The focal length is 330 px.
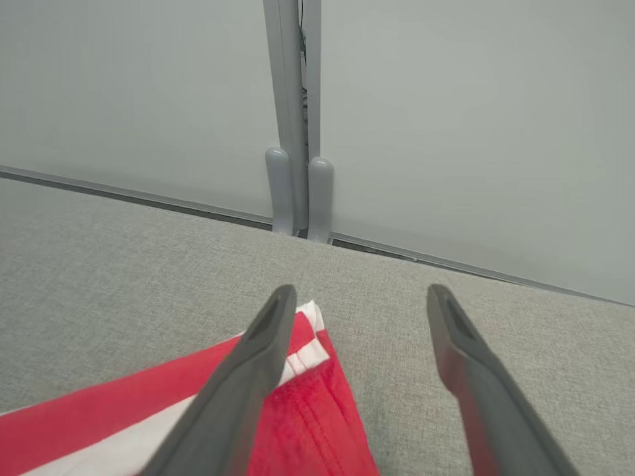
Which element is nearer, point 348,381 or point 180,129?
point 348,381

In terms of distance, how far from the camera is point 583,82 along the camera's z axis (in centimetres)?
33.2

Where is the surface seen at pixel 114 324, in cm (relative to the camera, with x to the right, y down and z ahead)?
(-11.8, 5.1, 20.0)

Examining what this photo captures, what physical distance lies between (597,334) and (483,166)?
29.5cm

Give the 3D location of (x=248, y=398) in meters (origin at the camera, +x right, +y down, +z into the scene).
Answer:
(-0.015, 0.034, 0.069)

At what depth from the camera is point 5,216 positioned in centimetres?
27.1

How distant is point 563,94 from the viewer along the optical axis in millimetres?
348

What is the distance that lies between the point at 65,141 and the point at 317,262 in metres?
0.667

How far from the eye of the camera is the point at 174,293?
0.712 feet

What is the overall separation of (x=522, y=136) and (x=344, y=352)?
37.6 centimetres

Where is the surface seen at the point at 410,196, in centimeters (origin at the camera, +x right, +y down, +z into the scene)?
(14.9, -6.8, 51.8)

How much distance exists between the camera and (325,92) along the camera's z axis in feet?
1.477

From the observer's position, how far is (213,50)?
0.454 metres

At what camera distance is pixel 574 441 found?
0.152 metres

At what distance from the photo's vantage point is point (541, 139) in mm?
389

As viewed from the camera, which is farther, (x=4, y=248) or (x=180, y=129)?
(x=180, y=129)

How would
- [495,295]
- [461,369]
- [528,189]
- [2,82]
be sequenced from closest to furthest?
[461,369]
[495,295]
[528,189]
[2,82]

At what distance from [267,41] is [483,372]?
18.01 inches

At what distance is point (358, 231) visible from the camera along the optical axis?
24.10 inches

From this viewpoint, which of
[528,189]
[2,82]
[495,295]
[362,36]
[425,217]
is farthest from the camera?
[2,82]

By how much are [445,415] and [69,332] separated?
0.217 m

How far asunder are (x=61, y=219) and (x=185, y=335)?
0.156m

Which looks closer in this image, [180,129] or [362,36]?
[362,36]
